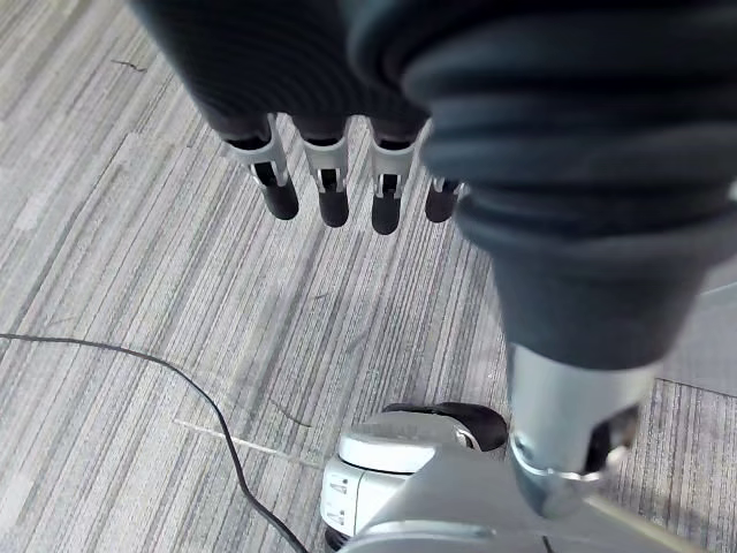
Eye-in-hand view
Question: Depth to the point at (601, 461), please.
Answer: Depth: 7.8 cm.

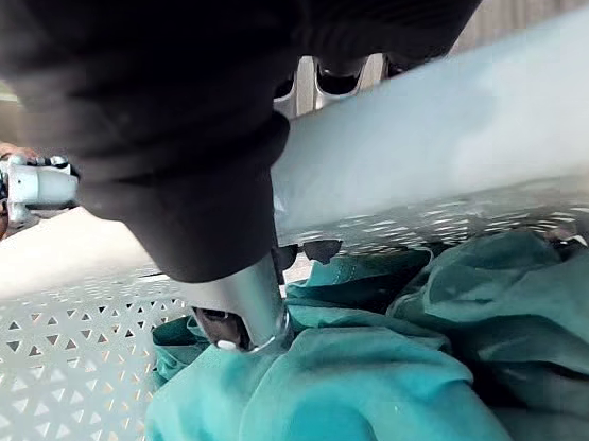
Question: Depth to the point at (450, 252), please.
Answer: Depth: 11.2 cm.

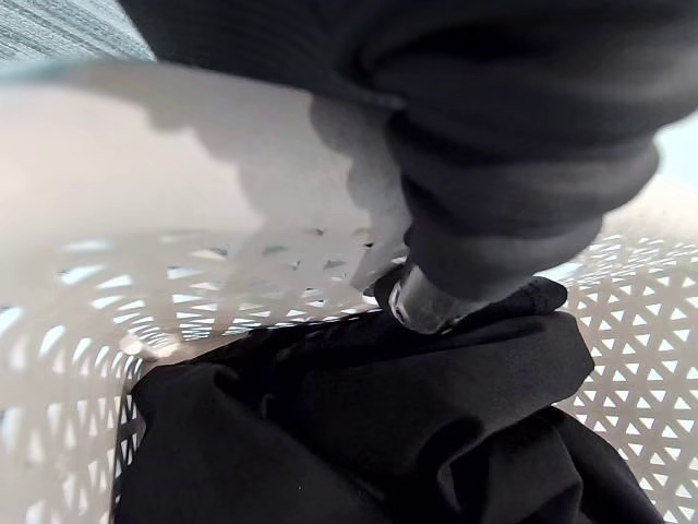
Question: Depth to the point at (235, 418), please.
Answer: Depth: 10.7 cm.

